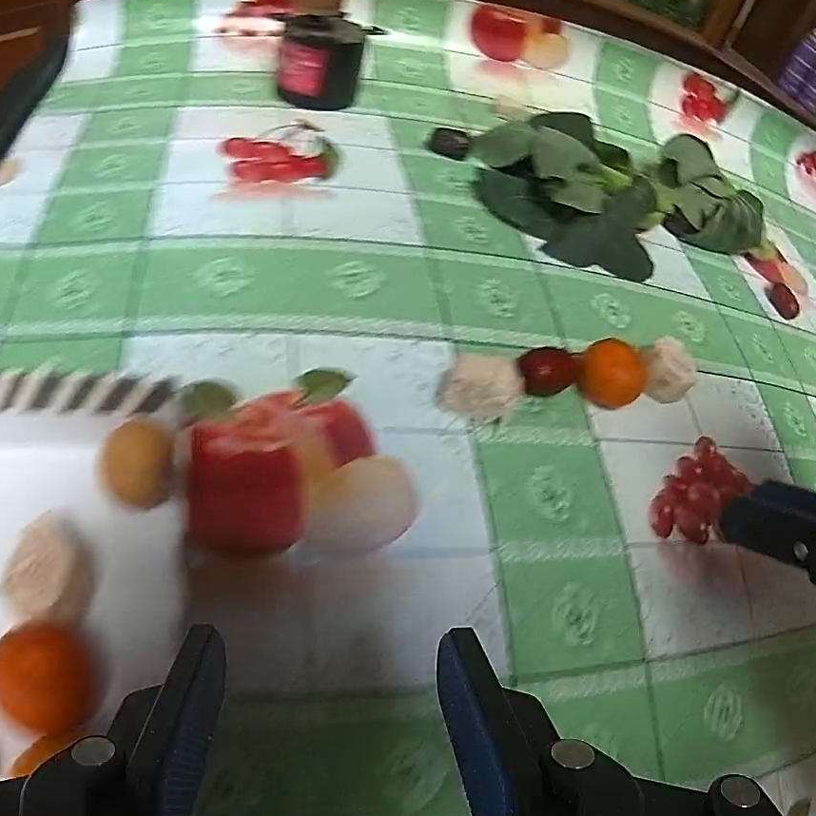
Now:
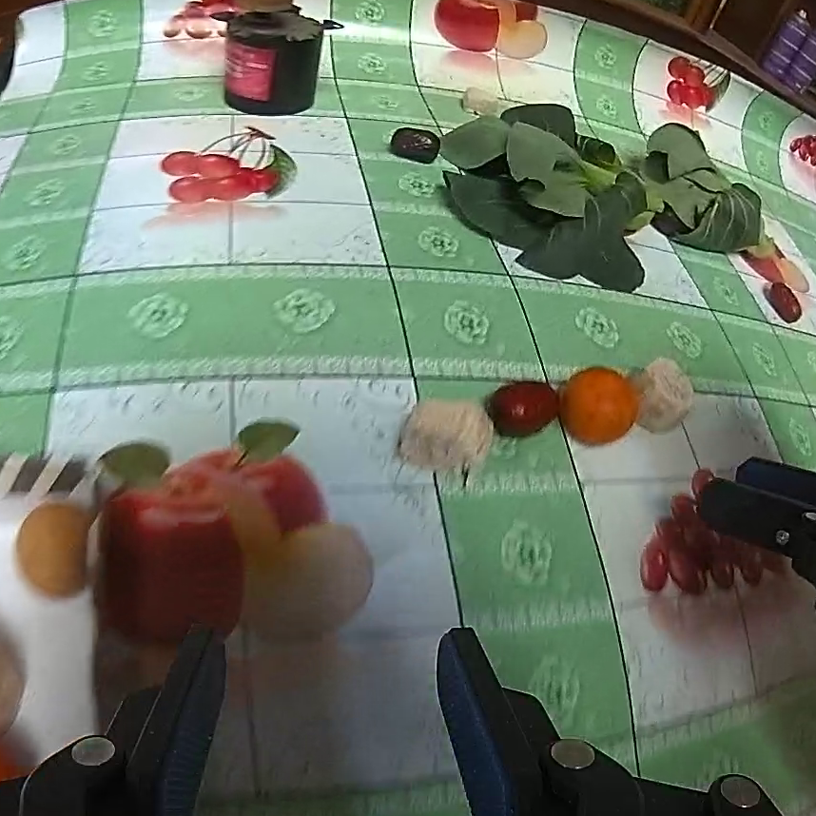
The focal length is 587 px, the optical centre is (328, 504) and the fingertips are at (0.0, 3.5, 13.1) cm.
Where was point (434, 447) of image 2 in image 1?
[470, 398]
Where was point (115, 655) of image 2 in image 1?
[190, 562]
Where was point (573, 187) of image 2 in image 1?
[592, 187]
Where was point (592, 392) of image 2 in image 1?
[606, 361]
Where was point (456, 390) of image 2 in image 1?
[488, 352]
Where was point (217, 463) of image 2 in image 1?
[280, 402]
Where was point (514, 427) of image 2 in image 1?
[538, 387]
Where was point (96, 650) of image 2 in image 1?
[175, 555]
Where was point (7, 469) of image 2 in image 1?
[98, 386]
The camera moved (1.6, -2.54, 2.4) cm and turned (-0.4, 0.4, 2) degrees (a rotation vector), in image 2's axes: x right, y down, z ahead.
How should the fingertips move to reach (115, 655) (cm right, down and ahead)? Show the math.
Match in image 1: (190, 562)
Lens distortion: too large to triangulate
Estimated depth ~ 16.4 cm
Right of the camera ~ -6.4 cm
Down from the camera ~ 4.5 cm
From the fingertips = (right, down, depth) - fingertips = (-6.4, 4.5, 16.4) - (0.0, 3.5, 13.1) = (-6.4, 1.0, 3.3) cm
Would closing now pinch that exact spot? no
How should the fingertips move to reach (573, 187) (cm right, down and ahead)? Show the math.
Match in image 1: (592, 187)
Lens distortion: too large to triangulate
Estimated depth ~ 25.1 cm
Right of the camera ~ 12.6 cm
Down from the camera ~ -16.3 cm
From the fingertips = (right, down, depth) - fingertips = (12.6, -16.3, 25.1) - (0.0, 3.5, 13.1) = (12.6, -19.8, 12.0) cm
Would closing now pinch that exact spot? no
